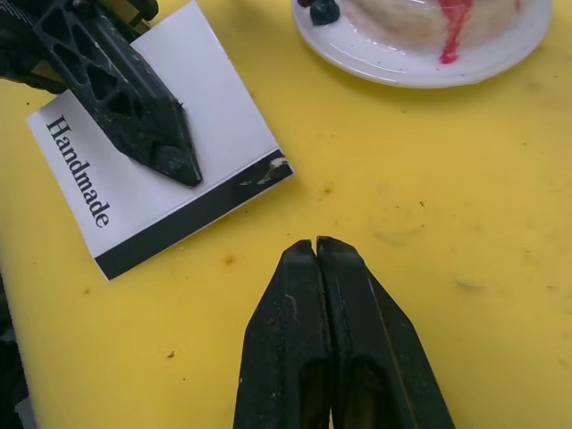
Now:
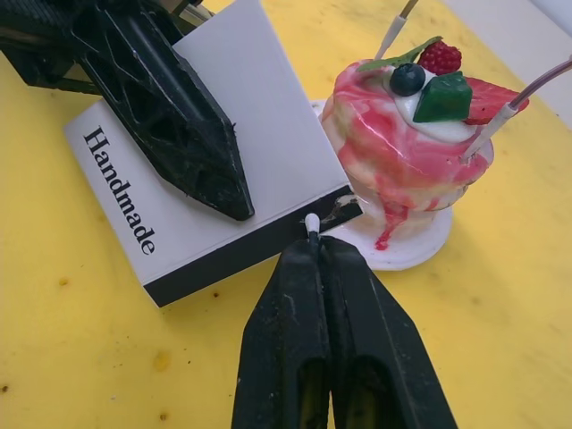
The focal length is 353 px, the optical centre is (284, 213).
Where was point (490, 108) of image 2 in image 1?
out of view
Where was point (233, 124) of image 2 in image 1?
moved
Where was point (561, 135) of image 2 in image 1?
out of view
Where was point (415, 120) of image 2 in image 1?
out of view
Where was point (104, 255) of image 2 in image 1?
hidden
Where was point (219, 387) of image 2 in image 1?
[276, 226]
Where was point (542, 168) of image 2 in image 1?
out of view
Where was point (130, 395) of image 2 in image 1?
[192, 241]
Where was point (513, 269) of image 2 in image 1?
out of view
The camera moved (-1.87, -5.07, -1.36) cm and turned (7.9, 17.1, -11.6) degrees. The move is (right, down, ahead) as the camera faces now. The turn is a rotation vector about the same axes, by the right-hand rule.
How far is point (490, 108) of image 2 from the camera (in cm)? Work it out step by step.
In image 1: out of view, so can't triangulate
Depth by eye ≈ 15.3 cm
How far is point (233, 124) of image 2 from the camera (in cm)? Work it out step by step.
In image 1: it moved, so can't triangulate
Depth by eye ≈ 10.7 cm
